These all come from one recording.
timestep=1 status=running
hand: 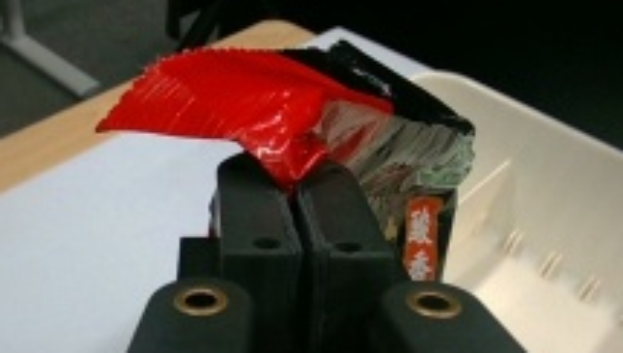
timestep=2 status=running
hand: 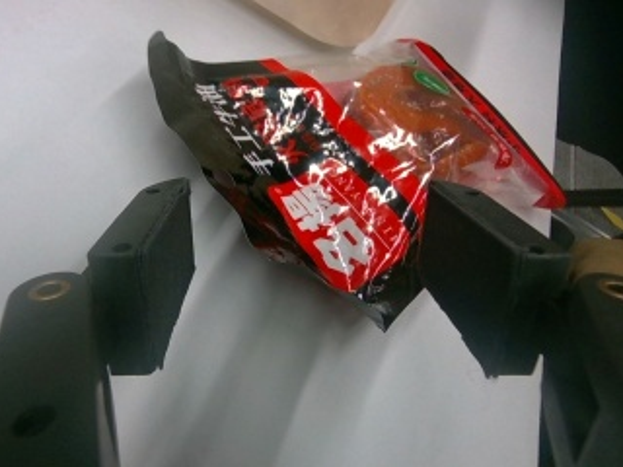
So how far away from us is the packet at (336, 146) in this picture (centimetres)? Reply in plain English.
About 14 centimeters from the camera.

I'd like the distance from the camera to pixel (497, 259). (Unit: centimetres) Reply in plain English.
Pixel (497, 259) sits about 8 centimeters away.

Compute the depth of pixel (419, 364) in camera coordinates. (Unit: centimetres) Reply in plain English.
About 14 centimeters.

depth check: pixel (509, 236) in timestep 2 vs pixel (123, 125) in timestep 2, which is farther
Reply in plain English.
I think pixel (123, 125) in timestep 2.

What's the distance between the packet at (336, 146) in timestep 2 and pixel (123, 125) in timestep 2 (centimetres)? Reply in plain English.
~7 centimeters

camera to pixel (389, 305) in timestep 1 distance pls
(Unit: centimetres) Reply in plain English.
Maybe 8 centimeters.

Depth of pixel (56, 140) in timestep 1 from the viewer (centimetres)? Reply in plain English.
47 centimeters, roughly.

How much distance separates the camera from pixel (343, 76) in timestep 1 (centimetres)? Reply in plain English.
Pixel (343, 76) in timestep 1 sits about 14 centimeters away.

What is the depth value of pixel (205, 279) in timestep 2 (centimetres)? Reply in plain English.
12 centimeters from the camera.

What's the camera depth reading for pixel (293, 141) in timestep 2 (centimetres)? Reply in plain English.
Roughly 14 centimeters.

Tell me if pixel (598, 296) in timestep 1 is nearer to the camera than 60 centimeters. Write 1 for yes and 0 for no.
1

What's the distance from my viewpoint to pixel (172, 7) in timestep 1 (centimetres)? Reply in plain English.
Looks like 153 centimeters.

